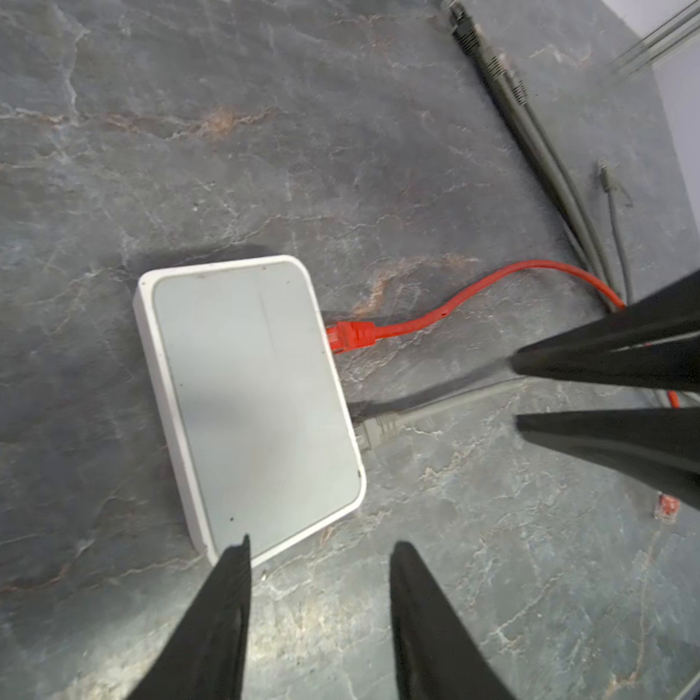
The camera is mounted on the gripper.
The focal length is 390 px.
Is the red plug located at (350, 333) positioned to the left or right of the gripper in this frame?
Right.
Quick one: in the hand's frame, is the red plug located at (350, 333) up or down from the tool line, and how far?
Up: 0.4 cm.
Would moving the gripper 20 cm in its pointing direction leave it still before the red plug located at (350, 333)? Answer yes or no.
No.
